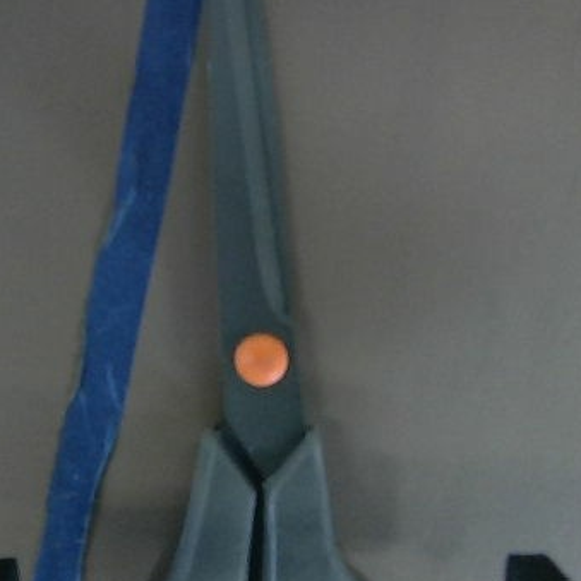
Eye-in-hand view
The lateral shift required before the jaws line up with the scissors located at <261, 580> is 0.1cm right.
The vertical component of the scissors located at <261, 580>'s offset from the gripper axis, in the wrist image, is 0.1cm down.
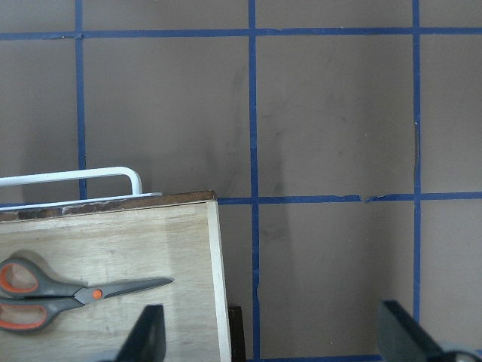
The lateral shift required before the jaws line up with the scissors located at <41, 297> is 23.0cm left.
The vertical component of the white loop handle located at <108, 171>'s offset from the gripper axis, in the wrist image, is 5.0cm up.
